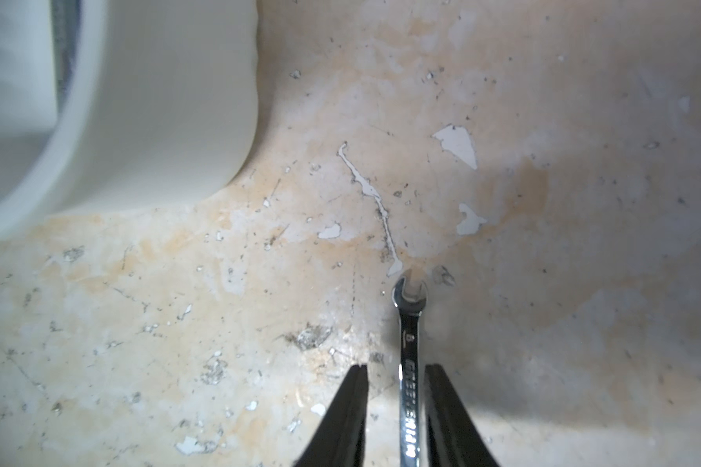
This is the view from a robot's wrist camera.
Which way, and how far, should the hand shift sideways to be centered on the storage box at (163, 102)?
2.1 inches to the left, more or less.
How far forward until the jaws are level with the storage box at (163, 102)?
The storage box at (163, 102) is 0.3 inches ahead.
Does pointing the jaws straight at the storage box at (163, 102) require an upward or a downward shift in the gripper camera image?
That's a move up.
